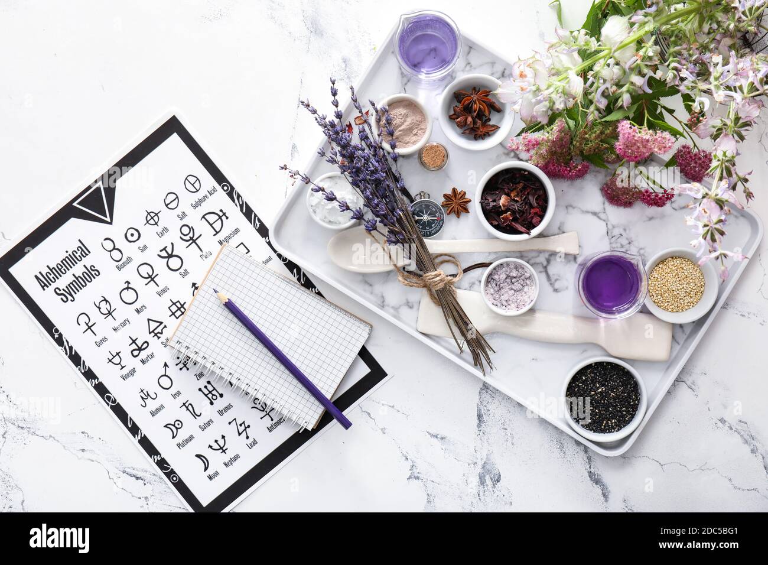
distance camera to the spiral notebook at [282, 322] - 0.65 m
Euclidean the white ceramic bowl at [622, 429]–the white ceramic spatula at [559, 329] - 0.10 m
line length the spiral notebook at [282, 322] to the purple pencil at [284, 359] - 0.03 m
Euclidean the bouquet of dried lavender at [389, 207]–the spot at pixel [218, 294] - 0.17 m
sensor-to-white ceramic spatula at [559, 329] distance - 0.63 m
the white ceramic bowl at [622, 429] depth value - 0.63 m
